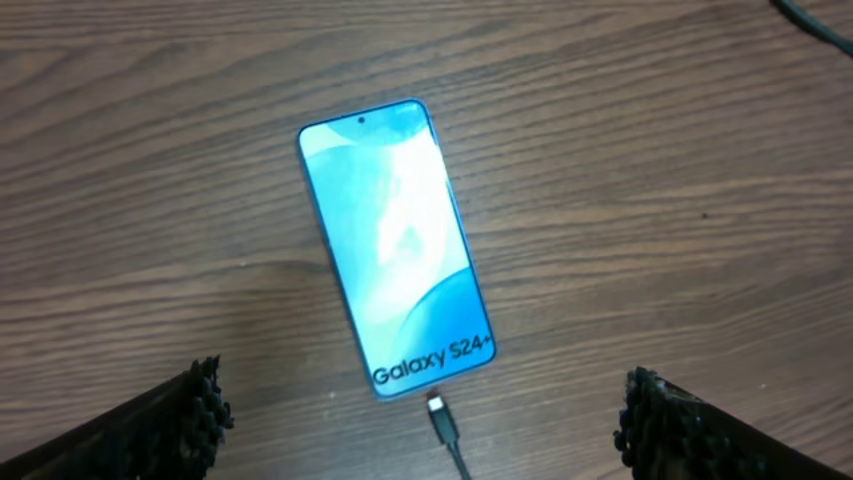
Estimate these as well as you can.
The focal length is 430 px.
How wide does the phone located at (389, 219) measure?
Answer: 7.5 cm.
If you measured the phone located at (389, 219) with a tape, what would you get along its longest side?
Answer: 15.8 cm.
